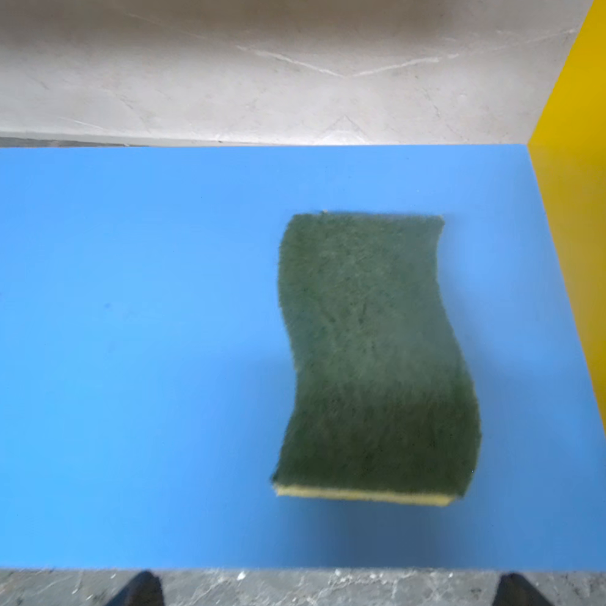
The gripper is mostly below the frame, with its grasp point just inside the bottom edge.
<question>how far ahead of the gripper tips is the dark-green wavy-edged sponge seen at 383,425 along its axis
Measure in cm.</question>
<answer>5.3 centimetres in the pointing direction.</answer>
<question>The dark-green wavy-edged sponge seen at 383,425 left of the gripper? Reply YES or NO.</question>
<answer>NO</answer>
